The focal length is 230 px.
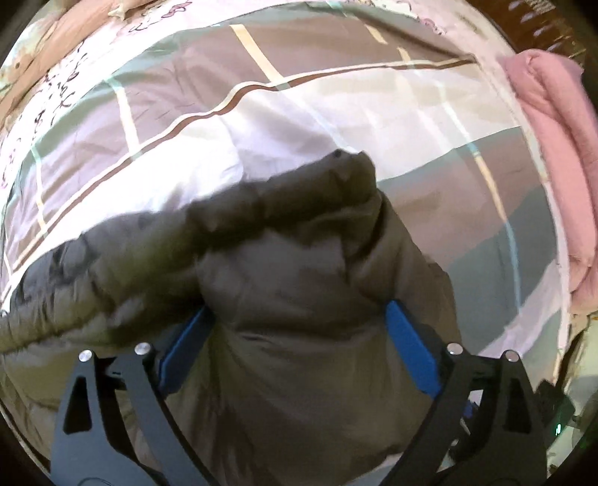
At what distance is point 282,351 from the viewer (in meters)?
0.122

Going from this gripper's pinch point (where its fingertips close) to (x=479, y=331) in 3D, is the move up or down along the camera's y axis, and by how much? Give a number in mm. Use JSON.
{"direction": "down", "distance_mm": 83}

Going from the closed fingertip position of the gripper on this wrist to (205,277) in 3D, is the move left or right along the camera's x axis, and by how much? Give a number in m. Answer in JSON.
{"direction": "left", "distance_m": 0.049}

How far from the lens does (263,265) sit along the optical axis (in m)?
0.118

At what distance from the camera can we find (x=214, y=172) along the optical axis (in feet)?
0.667

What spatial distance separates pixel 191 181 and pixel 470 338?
0.366 metres

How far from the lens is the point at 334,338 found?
126 millimetres

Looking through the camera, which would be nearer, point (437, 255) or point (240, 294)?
point (240, 294)

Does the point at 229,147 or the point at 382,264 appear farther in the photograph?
the point at 229,147

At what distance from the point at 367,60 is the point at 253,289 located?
0.311 m

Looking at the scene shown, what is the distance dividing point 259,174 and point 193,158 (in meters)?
0.073

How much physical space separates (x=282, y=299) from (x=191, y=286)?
0.052 metres

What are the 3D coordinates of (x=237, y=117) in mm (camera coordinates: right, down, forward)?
(-64, -127, 210)

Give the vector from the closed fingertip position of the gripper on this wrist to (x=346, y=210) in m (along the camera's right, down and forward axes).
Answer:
(0.026, -0.051, -0.007)

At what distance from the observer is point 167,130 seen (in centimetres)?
20.5

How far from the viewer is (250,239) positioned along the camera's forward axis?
0.399ft

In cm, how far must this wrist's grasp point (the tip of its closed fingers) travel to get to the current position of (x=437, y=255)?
16.7

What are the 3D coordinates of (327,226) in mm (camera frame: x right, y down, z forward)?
(15, -7, 123)

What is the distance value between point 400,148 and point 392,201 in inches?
2.54

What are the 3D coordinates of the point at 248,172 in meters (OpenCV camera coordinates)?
(-0.046, -0.062, 0.203)

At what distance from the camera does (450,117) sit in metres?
0.230

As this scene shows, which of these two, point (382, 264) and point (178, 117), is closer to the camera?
point (382, 264)

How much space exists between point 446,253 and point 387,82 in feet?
0.723

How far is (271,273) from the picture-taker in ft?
0.382

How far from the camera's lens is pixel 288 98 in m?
0.214
